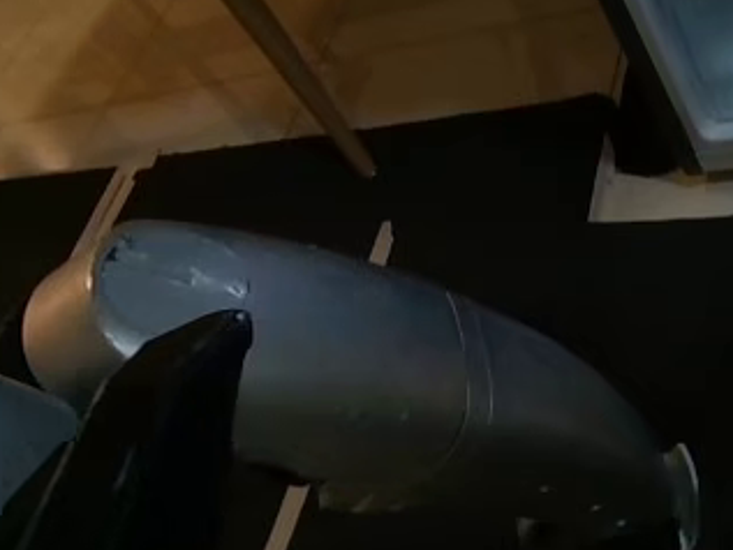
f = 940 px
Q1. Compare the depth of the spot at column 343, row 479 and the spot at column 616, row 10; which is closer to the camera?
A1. the spot at column 343, row 479

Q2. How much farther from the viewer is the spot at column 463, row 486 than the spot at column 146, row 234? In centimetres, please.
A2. 8.1 centimeters

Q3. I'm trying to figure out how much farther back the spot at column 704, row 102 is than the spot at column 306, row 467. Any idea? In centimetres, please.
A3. 54.6 centimeters

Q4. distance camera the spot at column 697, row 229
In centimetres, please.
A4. 96.1 centimeters

